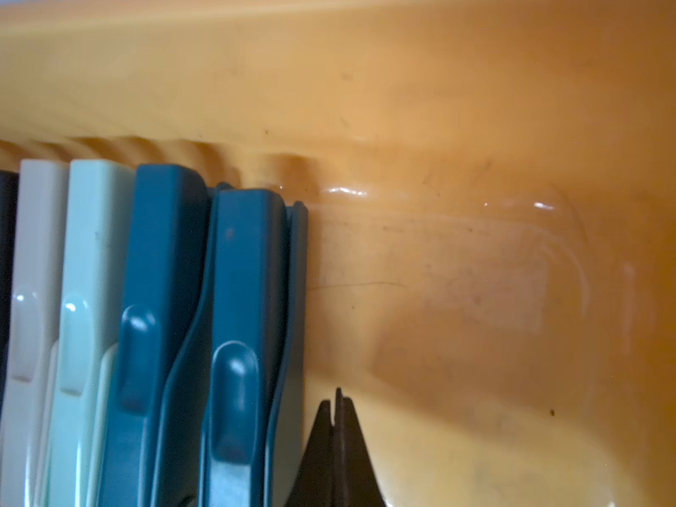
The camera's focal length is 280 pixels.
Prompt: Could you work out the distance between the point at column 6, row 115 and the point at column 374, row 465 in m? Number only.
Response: 0.197

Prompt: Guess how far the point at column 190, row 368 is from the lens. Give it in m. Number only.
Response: 0.107

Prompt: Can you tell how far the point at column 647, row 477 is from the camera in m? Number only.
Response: 0.095

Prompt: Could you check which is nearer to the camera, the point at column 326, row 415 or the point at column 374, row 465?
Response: point at column 326, row 415

